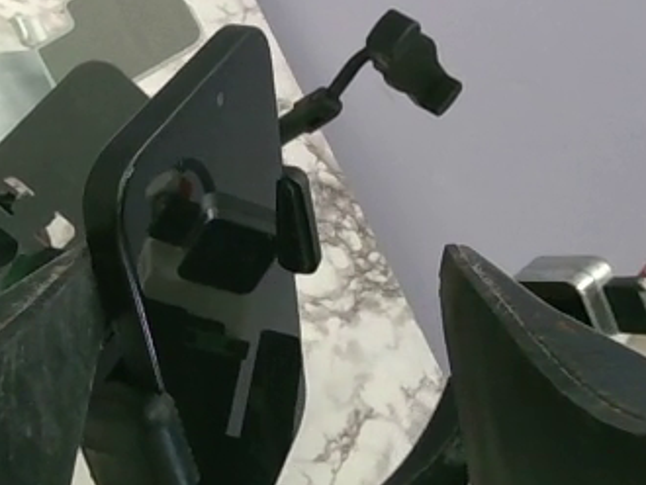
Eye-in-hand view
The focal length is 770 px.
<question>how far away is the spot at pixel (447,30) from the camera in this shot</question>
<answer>About 29.4 inches</answer>
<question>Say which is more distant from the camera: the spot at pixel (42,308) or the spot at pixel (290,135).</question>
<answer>The spot at pixel (290,135)</answer>
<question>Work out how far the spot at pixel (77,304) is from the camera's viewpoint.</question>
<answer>About 5.1 inches</answer>
